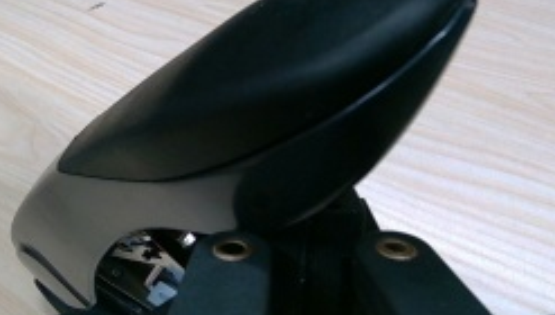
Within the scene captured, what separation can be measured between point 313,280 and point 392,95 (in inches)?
1.33

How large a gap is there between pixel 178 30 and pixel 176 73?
32.3 cm

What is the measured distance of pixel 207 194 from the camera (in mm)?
81

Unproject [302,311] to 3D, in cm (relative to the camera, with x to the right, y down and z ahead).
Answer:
(0.4, 2.5, 8.2)

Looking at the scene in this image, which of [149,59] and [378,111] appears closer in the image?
[378,111]

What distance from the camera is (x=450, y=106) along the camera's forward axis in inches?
12.41

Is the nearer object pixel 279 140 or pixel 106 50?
pixel 279 140

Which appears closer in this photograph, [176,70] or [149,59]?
[176,70]

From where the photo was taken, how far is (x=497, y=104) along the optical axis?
0.31 meters

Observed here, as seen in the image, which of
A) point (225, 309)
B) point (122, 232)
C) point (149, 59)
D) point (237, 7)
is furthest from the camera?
point (237, 7)

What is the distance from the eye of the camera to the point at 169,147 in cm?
7.9

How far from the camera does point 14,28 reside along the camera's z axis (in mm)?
407

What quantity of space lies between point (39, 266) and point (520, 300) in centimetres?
21.6

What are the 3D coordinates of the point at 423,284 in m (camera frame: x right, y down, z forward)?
(0.019, 0.017, 0.066)

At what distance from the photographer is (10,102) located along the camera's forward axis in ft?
1.14

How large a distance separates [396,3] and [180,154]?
40mm

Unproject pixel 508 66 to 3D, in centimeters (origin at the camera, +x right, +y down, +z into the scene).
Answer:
(15.3, -6.1, 33.3)

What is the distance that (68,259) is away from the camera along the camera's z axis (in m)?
0.17

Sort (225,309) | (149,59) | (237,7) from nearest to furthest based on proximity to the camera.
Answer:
(225,309) → (149,59) → (237,7)

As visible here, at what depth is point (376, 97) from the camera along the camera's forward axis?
64mm

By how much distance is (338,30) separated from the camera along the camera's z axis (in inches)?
2.57

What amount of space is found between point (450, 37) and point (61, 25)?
409mm

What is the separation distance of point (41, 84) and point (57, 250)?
22.6 centimetres
